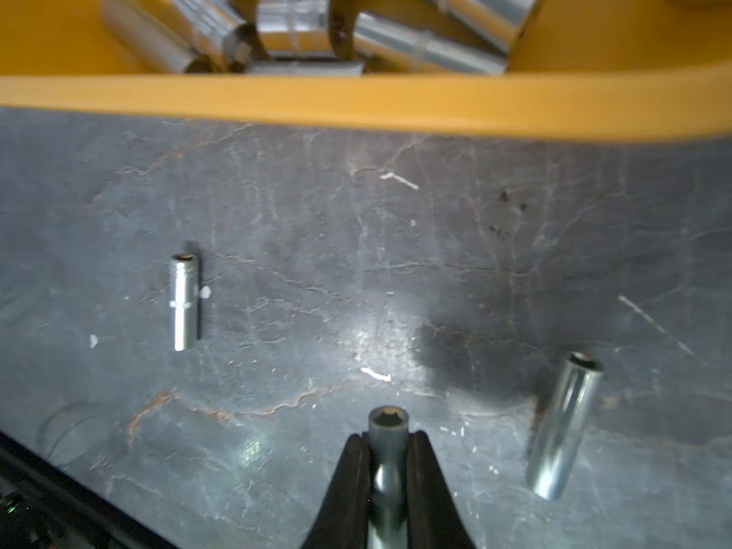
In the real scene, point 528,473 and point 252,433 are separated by 136 millimeters, point to point.
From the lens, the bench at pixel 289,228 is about 133 millimeters away.
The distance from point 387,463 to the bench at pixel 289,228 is 91 millimeters.
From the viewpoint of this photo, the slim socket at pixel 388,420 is 86 millimeters away.
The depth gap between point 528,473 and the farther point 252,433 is 66 millimeters.
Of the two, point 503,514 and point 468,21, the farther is point 503,514.
